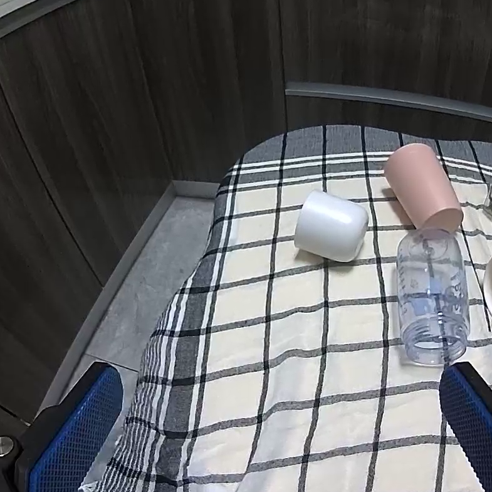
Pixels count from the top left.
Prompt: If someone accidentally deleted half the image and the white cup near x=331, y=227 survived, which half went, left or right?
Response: Left

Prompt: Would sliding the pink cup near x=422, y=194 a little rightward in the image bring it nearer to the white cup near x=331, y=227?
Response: No

